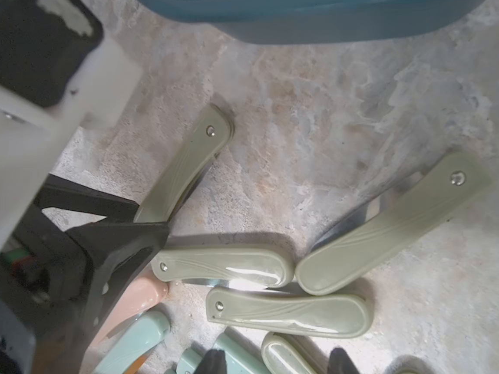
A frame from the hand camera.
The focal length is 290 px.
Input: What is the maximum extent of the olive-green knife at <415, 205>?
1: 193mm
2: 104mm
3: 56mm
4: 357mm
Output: 2
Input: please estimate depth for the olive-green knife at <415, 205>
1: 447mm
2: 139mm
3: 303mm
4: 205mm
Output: 2
